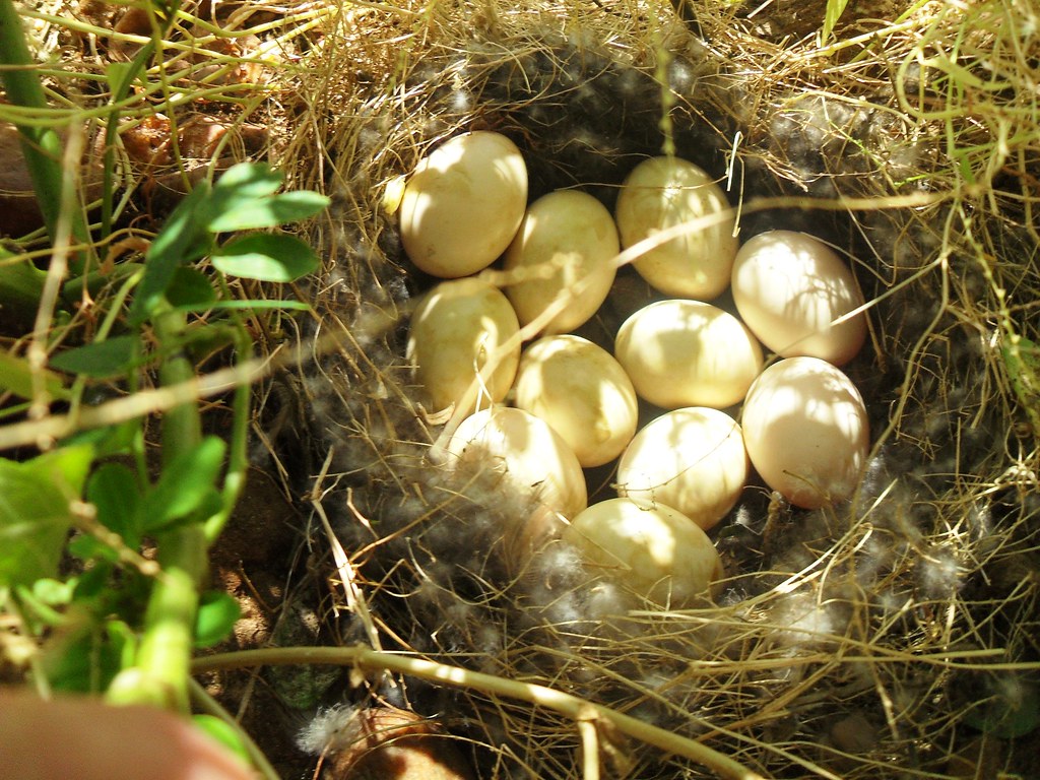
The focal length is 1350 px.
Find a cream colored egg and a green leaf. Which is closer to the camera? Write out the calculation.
Cream colored egg: at (648, 550), depth ≈ 53.0 cm
Green leaf: at (173, 251), depth ≈ 36.2 cm
Compare the depths: 36.2 < 53.0
Closer: green leaf
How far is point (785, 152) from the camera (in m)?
0.62
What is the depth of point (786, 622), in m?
0.51
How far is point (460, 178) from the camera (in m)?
0.59
